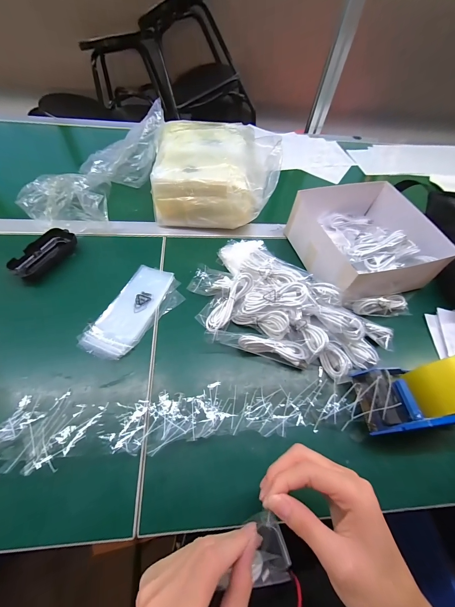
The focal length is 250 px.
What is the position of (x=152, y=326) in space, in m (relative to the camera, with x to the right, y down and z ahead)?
(-0.117, 0.036, 0.394)

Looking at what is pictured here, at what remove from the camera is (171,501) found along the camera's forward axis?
0.955 feet

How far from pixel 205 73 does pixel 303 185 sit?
898 millimetres

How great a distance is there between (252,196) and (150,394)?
36.3cm

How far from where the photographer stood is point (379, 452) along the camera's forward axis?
12.74 inches

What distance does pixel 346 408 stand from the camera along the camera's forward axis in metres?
0.329

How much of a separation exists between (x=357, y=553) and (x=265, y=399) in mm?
175

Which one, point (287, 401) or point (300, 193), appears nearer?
point (287, 401)

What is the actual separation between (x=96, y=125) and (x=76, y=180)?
4.051ft

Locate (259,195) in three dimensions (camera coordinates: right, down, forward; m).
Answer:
(0.057, -0.193, 0.455)

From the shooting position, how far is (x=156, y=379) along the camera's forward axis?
351 mm

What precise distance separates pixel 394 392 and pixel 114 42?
1.521 meters

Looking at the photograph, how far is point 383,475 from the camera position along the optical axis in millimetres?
314

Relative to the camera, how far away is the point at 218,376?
35.9 cm

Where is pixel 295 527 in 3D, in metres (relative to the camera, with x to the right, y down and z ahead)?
(0.053, 0.174, 0.197)

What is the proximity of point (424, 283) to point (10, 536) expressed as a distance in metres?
0.661

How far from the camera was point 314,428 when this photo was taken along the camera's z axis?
1.088 feet

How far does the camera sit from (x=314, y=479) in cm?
20.8

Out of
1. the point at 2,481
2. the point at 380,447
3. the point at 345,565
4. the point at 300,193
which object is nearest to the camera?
the point at 345,565

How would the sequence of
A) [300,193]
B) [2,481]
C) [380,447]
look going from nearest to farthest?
[2,481] → [380,447] → [300,193]

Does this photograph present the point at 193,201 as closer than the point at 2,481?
No

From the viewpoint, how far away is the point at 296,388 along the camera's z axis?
357 mm

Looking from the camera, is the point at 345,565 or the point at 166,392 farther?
the point at 166,392
